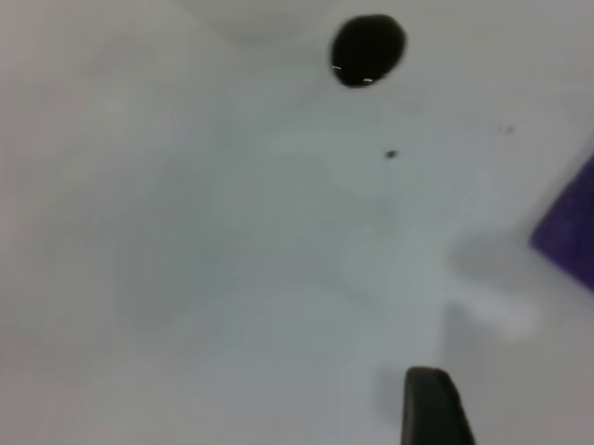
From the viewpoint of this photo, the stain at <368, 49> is 0.327 m away.
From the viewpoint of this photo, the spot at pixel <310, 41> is 0.337 m away.
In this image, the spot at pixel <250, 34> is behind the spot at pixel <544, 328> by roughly 0.047 m.
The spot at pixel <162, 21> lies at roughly 0.357 m from the camera.
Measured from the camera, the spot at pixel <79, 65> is 0.363 m away.
